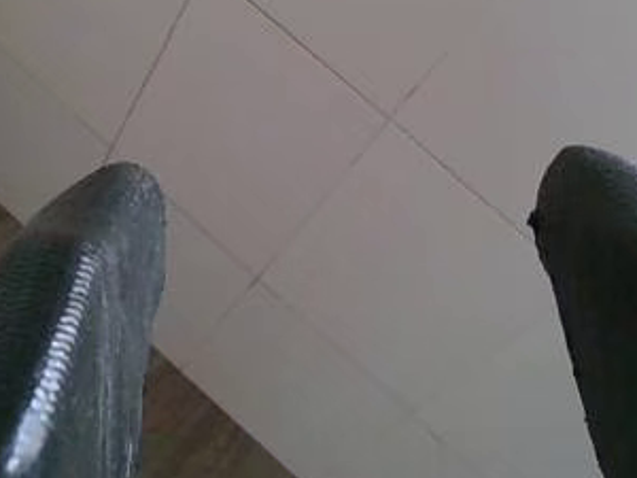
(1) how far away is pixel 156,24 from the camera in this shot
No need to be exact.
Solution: 790 mm
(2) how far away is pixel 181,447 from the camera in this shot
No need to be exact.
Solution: 981 mm
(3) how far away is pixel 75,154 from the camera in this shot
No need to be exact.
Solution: 937 mm
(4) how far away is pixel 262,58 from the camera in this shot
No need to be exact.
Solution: 751 mm
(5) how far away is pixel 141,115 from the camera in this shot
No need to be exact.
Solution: 859 mm
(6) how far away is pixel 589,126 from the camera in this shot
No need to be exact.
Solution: 637 mm
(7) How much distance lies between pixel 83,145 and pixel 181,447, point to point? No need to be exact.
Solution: 349 mm
